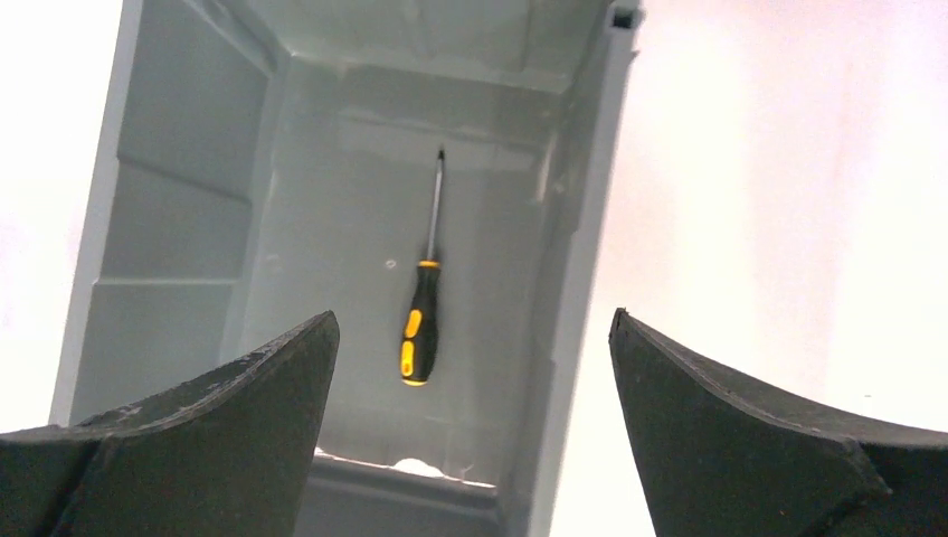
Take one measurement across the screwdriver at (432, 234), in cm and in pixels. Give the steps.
Physical size ≈ 20.2 cm
Opposite edges: (414, 386), (443, 151)
Apparent size = √((443 - 414)² + (386 - 151)²) = 237 px
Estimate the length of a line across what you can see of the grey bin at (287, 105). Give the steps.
Physical size ≈ 28.3 cm
Opposite edges: (90, 200), (588, 289)
Apparent size = √((588 - 90)² + (289 - 200)²) = 506 px
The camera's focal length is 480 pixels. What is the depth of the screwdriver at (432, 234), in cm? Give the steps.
Distance from the camera = focal length × physical size / apparent size = 480 × 20.2 / 237 = 40.9 cm
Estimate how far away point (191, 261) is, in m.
0.35
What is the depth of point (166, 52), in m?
0.29
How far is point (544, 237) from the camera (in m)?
0.41
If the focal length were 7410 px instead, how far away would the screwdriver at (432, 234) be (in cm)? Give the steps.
Distance from the camera = focal length × physical size / apparent size = 7410 × 20.2 / 237 = 631.6 cm
